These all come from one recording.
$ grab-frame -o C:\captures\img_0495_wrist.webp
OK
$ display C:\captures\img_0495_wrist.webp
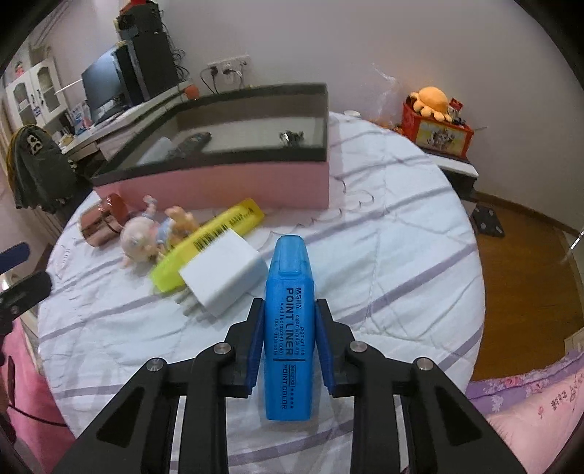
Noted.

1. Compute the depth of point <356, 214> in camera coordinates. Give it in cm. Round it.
around 18 centimetres
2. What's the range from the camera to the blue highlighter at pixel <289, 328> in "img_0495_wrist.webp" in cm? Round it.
around 10 centimetres
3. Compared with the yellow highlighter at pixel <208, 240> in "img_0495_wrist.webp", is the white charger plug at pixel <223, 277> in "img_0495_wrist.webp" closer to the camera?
yes
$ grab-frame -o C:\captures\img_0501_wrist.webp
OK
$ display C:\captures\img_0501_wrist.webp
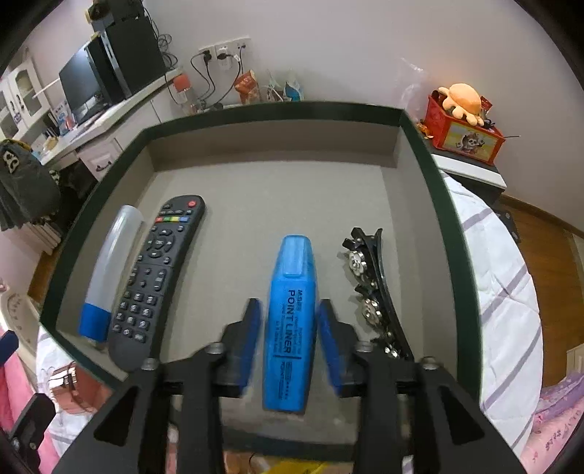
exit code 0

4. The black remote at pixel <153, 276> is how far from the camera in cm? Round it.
around 14 centimetres
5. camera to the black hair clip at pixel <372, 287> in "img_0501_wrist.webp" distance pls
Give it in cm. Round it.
around 12 centimetres
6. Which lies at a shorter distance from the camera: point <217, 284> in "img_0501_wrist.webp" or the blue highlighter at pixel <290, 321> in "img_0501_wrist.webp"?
the blue highlighter at pixel <290, 321> in "img_0501_wrist.webp"
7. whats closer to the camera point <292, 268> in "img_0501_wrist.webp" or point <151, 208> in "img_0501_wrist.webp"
point <292, 268> in "img_0501_wrist.webp"
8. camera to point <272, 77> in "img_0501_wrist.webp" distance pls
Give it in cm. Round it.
around 76 centimetres
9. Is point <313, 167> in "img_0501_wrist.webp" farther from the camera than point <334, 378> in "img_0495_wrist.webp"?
yes
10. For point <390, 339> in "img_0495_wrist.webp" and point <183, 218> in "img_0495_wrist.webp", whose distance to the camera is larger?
point <183, 218> in "img_0495_wrist.webp"
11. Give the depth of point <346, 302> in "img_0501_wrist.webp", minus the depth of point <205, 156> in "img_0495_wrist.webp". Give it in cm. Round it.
-3 centimetres
